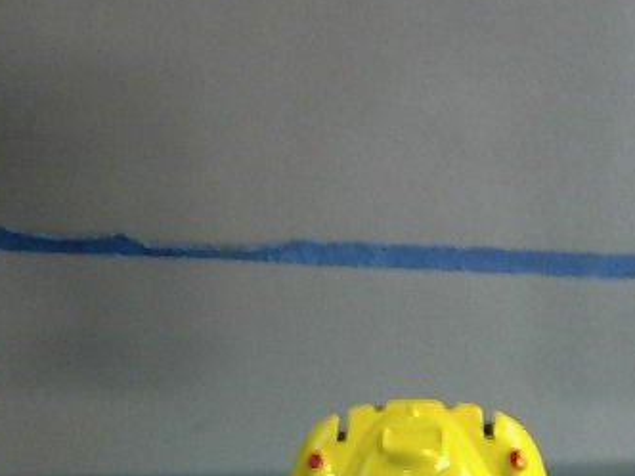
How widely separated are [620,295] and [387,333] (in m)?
0.09

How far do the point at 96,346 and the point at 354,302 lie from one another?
0.344 ft

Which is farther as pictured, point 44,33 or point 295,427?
point 295,427

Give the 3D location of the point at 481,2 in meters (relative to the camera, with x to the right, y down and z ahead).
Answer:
(0.059, -0.085, 0.313)

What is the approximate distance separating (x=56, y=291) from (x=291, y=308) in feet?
0.31

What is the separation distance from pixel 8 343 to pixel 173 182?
0.314 feet

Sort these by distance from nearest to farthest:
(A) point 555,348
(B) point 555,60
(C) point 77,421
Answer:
1. (B) point 555,60
2. (A) point 555,348
3. (C) point 77,421

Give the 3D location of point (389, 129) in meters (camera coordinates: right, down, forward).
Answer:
(0.027, -0.041, 0.328)

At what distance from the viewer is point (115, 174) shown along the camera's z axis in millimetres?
340

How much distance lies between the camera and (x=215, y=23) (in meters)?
0.32

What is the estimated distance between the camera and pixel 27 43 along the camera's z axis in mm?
329

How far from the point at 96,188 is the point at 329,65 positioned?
10.2 centimetres

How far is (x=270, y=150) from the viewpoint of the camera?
13.11 inches

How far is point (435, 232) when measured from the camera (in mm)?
337

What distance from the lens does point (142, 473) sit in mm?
375

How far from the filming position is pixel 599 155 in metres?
0.33

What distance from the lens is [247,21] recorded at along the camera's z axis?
1.053 ft

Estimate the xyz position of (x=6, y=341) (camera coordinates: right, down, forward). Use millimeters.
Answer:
(-124, 41, 361)

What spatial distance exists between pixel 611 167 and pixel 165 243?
0.17 m

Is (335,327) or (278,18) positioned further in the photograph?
(335,327)

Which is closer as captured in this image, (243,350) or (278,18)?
(278,18)

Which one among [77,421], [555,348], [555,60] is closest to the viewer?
[555,60]

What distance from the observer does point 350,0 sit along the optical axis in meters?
0.32
